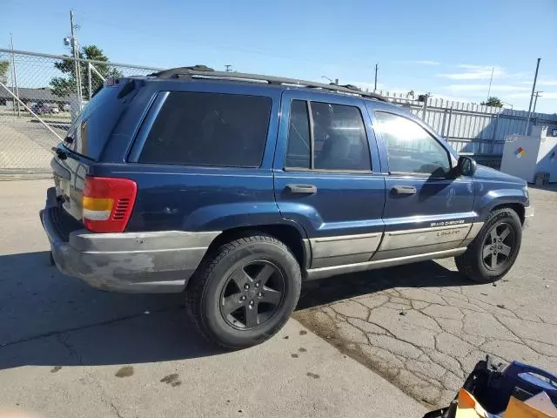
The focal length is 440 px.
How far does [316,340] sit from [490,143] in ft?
59.0

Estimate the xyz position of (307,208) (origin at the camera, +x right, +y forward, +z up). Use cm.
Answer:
(22, 328, 0)

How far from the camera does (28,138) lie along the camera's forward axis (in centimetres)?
1798

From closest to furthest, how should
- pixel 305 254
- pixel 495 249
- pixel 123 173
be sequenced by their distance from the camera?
pixel 123 173 → pixel 305 254 → pixel 495 249

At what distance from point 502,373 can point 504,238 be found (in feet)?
10.1

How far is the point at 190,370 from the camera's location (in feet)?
9.65

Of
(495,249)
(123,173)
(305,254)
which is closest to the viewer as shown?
(123,173)

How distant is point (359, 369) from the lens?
9.96 ft

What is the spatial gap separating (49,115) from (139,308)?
28.7ft

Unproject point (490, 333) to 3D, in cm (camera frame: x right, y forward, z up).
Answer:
(177, 367, -103)

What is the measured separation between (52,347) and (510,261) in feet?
15.1

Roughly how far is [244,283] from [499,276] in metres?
3.22

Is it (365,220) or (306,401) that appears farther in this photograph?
(365,220)

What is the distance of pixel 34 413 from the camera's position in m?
2.46

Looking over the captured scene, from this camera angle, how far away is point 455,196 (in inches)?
164

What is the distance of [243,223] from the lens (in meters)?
3.02

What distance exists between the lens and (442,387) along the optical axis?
2.87 meters

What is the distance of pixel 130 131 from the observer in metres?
2.78

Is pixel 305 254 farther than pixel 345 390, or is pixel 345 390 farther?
pixel 305 254

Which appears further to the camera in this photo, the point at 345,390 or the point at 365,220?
the point at 365,220

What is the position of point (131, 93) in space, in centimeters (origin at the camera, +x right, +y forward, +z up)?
(-98, 294, 77)

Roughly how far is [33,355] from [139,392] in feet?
2.94

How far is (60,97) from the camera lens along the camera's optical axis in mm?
9891
